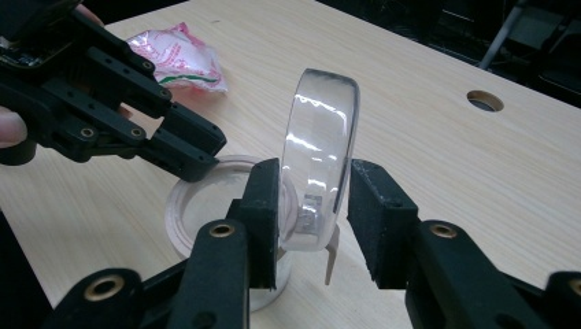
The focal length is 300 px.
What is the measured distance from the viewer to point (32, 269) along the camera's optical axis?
0.780 feet

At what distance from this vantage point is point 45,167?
302mm

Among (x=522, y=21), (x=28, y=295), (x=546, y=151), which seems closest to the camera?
(x=28, y=295)

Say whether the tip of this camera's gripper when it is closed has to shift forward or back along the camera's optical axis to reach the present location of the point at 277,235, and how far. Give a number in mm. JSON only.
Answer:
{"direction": "back", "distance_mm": 34}

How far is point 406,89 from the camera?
16.78 inches

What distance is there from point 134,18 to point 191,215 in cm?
50.2

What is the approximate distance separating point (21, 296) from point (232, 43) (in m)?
0.416

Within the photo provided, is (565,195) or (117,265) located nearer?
(117,265)

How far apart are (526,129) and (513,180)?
10.6 centimetres

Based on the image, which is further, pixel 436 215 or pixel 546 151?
pixel 546 151

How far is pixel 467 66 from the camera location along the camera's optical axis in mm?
481

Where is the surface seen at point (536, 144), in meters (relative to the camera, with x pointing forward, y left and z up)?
(0.364, -0.304, 0.024)

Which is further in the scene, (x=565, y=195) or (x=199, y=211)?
(x=565, y=195)

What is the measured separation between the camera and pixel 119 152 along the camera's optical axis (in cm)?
15.8

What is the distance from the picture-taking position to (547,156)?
35.1 cm

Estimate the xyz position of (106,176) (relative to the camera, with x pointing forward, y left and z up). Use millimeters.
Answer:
(299, 186, -12)

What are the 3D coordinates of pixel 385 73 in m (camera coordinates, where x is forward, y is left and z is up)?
(0.452, -0.145, 0.138)

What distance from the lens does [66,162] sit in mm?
308

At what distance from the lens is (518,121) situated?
0.393 m

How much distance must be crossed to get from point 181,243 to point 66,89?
9.6 cm

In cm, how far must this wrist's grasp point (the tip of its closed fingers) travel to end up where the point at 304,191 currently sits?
2.4

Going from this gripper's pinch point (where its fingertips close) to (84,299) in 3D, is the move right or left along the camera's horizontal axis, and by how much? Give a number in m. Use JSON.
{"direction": "left", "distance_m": 0.045}

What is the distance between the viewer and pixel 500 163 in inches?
13.39

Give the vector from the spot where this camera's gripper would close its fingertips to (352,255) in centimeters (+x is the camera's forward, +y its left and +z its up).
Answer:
(14.5, -4.5, -7.3)

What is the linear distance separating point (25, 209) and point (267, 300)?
0.782ft

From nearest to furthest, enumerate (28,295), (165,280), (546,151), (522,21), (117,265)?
(165,280) → (117,265) → (28,295) → (546,151) → (522,21)

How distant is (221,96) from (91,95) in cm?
22.1
